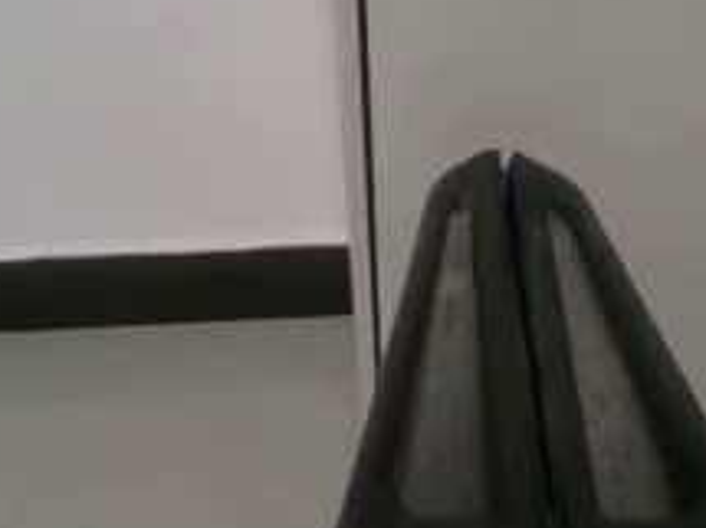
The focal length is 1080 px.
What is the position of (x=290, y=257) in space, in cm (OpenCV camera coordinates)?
(-4.5, -0.5, 80.5)

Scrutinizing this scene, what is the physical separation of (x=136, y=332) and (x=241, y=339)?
3.16 inches

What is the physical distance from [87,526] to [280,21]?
0.356 metres

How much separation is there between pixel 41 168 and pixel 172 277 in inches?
4.90

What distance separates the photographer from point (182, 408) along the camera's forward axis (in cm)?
78.0

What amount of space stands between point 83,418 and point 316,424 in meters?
0.167

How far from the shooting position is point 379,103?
1.391 ft

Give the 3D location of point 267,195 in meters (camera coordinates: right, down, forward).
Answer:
(-0.060, -0.050, 0.777)

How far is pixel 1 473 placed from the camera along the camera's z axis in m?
0.754

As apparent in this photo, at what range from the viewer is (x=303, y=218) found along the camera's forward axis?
2.596ft

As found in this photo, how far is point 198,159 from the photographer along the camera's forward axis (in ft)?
2.480

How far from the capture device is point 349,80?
1.353 ft

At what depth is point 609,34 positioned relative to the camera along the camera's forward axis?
41.2 centimetres

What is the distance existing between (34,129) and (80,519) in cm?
26.4

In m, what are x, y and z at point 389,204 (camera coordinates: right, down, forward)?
(0.016, -0.025, 0.459)

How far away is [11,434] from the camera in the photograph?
30.46 inches

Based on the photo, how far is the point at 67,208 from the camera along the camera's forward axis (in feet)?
2.560
